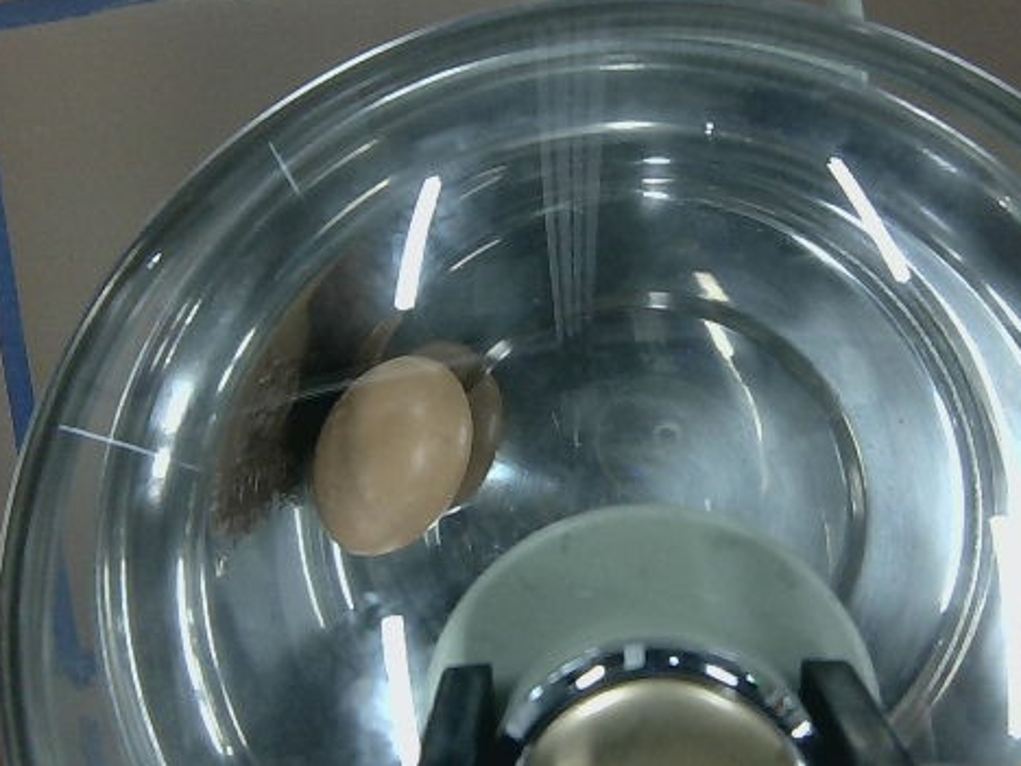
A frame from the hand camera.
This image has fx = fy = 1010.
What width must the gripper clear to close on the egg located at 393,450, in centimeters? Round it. Somewhere near 5 cm.
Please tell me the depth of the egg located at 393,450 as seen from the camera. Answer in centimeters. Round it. That's 28 cm.
